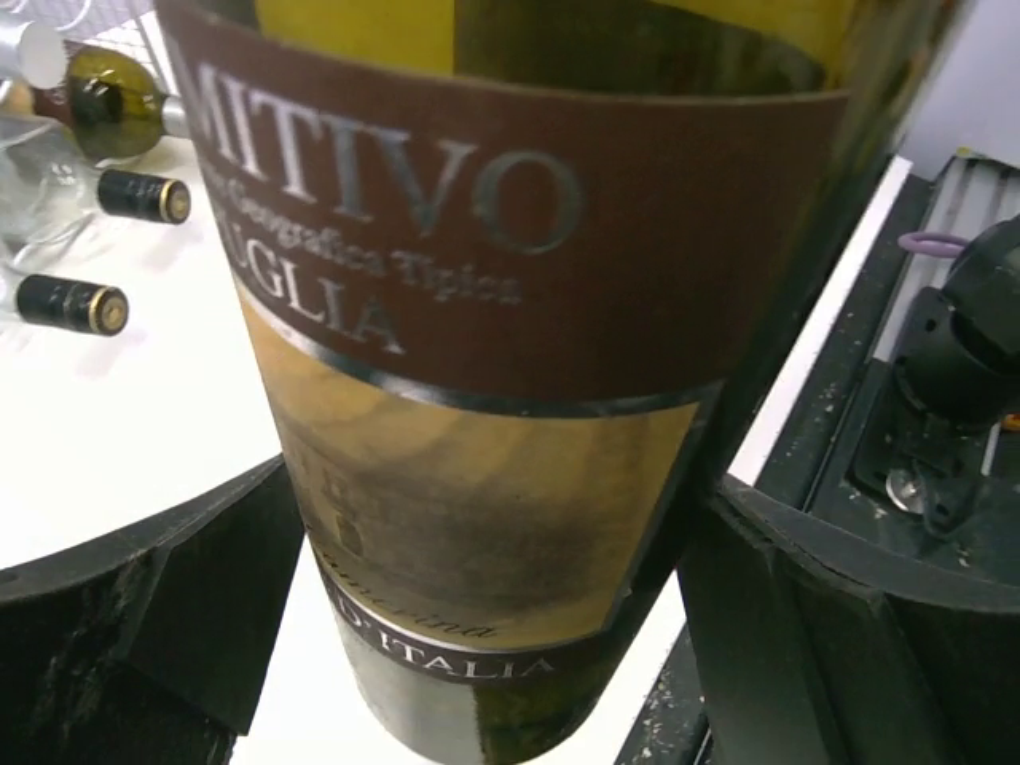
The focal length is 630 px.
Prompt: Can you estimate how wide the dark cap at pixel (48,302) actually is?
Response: Edge to edge, the dark cap at pixel (48,302) spans 2.7 cm.

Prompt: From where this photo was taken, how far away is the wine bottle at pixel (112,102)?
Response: From the viewpoint of this photo, the wine bottle at pixel (112,102) is 43.6 cm away.

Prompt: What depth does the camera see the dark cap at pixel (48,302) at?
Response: In this image, the depth of the dark cap at pixel (48,302) is roughly 34.0 cm.

